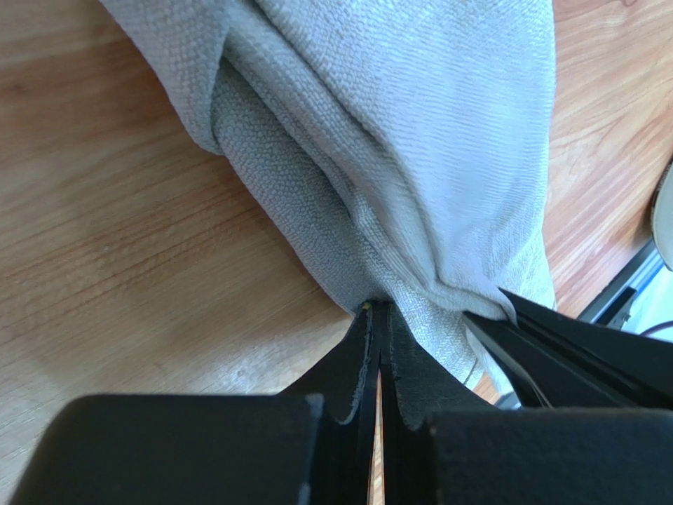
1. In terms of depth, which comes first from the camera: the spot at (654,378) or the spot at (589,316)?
the spot at (654,378)
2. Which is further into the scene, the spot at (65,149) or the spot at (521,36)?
the spot at (521,36)
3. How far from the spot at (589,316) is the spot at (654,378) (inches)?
12.8 in
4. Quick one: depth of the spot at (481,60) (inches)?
4.3 in
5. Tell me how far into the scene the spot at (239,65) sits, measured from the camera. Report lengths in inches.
3.4 in
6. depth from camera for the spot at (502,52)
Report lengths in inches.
4.4 in
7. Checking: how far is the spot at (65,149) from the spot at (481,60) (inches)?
3.6 in
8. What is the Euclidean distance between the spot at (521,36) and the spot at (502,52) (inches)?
0.3 in
